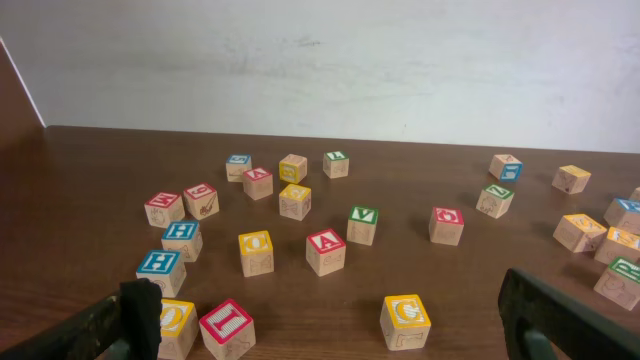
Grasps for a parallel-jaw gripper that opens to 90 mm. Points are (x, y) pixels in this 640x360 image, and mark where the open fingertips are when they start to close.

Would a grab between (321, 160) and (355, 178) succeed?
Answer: Yes

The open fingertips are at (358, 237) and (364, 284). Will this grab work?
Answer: No

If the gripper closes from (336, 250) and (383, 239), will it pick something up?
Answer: No

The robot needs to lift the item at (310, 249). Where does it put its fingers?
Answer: [[297, 262], [347, 249]]

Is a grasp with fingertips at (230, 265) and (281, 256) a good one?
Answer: Yes

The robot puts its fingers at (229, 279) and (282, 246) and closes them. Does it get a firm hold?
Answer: Yes

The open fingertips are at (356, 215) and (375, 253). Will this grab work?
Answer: Yes

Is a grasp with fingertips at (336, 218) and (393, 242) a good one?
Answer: Yes

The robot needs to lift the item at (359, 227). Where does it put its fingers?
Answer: [[339, 228], [383, 235]]

